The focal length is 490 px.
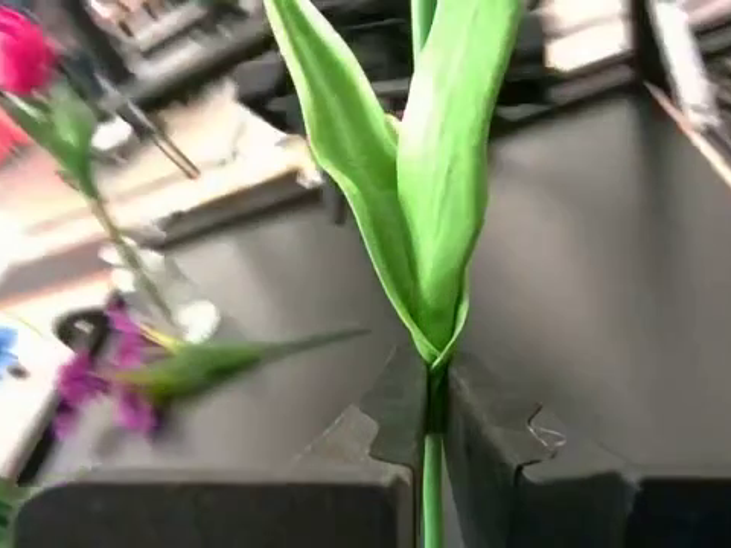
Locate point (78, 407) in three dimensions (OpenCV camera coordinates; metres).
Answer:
(-0.300, 0.140, 0.527)

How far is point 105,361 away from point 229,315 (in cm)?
17.4

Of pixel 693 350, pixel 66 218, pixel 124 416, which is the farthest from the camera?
pixel 66 218

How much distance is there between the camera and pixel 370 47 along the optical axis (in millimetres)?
288

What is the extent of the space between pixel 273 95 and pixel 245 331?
299mm

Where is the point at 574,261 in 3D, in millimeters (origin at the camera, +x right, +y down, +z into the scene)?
(180, -11, 415)

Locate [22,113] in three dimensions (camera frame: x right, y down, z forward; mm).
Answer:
(-261, -122, 385)

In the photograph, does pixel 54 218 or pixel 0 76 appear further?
pixel 54 218

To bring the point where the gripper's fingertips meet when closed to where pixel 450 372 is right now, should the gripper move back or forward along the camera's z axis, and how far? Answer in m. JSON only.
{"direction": "back", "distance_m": 0.019}

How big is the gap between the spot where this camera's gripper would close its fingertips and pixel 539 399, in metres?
0.27

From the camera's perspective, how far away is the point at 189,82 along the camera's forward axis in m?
0.98

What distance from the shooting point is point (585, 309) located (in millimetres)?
379

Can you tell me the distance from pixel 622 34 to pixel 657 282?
381 millimetres

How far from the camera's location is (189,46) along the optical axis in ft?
3.31

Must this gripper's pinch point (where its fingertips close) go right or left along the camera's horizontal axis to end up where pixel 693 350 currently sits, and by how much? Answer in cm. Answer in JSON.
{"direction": "right", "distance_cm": 20.7}

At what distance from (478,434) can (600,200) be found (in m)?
0.44

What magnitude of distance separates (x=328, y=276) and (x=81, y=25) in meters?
0.73

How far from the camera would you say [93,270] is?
111.66 inches

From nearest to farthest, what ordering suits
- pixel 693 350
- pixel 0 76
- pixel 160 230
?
1. pixel 693 350
2. pixel 0 76
3. pixel 160 230

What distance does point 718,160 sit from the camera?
1.391ft

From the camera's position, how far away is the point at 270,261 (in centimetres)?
61.5

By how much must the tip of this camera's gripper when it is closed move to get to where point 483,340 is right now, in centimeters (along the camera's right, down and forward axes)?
(8.2, 3.4, 29.2)

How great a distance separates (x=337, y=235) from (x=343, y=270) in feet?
0.22

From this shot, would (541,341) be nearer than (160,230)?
Yes

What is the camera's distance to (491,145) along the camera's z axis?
1.936 feet

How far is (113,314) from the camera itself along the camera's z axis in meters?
0.58
